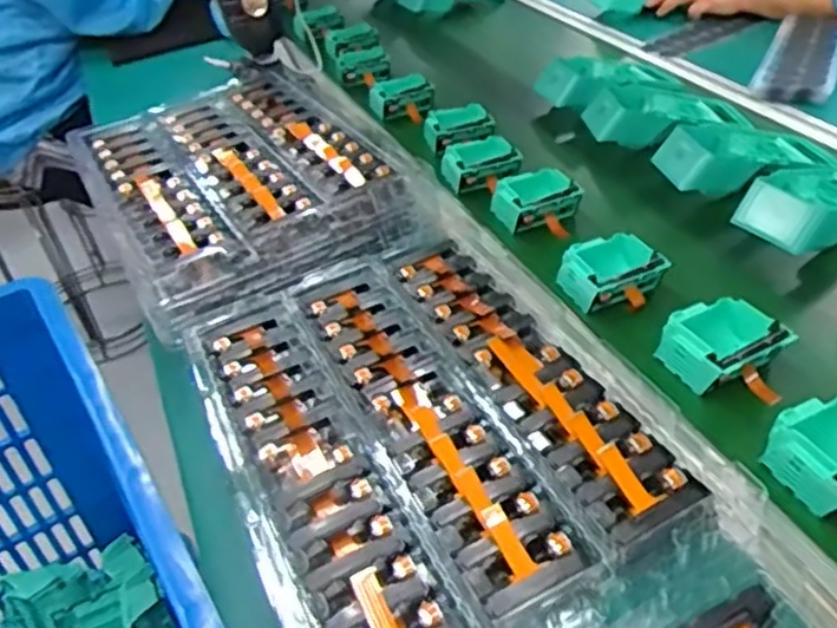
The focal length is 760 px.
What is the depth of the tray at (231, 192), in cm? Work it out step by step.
Edges: (122, 264), (402, 150)
True size ≈ 31.0 cm
Size in pixels = √((402 − 122)² + (264 − 150)²) = 302 px
Depth = focal length × true size / size in pixels = 760 × 31.0 / 302 = 78.0 cm
